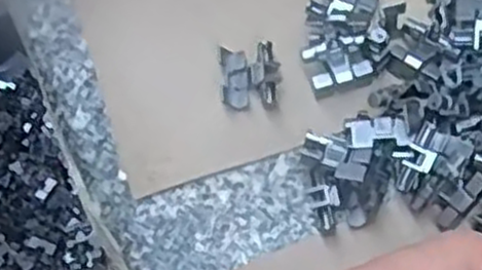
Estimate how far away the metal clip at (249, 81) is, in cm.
36.1
